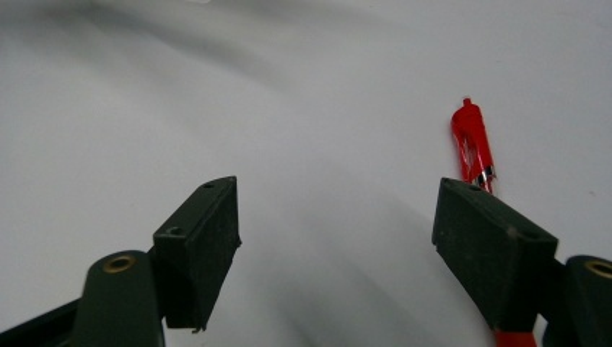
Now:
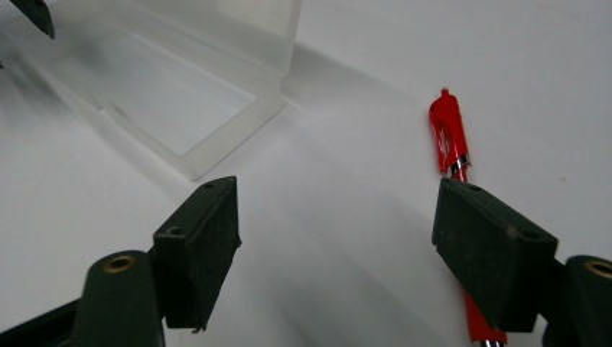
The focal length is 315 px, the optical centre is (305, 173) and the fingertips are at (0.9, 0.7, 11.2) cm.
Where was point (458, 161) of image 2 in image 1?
[483, 173]
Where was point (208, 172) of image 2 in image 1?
[214, 170]
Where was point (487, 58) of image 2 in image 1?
[508, 66]
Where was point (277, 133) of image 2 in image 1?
[287, 134]
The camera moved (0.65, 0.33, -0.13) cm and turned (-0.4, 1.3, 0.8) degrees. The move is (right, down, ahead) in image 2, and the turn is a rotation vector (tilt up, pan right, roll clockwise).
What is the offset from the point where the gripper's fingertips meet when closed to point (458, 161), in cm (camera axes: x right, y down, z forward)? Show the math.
In image 1: (483, 173)
Lens distortion: small
With the camera's turn undone = (483, 173) rotated by (0.4, -1.3, -0.8) degrees = (474, 168)
Shift in x = 474 − 458 = 16 px
Pixels from centre = 474 − 305 = 169 px
Depth = (focal length × move right − pixels from centre × move ahead) / shift = (315 × 0.65 − 169 × (-0.13)) / 16 = (204.75 − (-21.97)) / 16 = 226.72 / 16 = 14.2 cm
Right of the camera = (x − centre x) × depth / focal length = (458 − 305) × 14.2 / 315 = 6.9 cm
Down from the camera = (y − centre y) × depth / focal length = (161 − 173) × 14.2 / 315 = -0.5 cm
From the fingertips = (right, down, depth) − fingertips = (6.9, -0.5, 14.2) − (0.9, 0.7, 11.2) = (6.0, -1.2, 3.0) cm
Between the fingers? no
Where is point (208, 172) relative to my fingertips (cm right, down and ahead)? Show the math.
In image 1: (214, 170)
Lens distortion: small
With the camera's turn undone = (214, 170) rotated by (0.4, -1.3, -0.8) degrees = (206, 169)
Shift in y = 169 − 172 = -3 px, too small to triangulate
Depth ≈ 16.2 cm
Right of the camera = (x − centre x) × depth / focal length = (208 − 305) × 16.2 / 315 = -5.0 cm
Down from the camera = (y − centre y) × depth / focal length = (172 − 173) × 16.2 / 315 = -0.1 cm
From the fingertips = (right, down, depth) − fingertips = (-5.0, -0.1, 16.2) − (0.9, 0.7, 11.2) = (-5.9, -0.8, 5.0) cm
Between the fingers? no
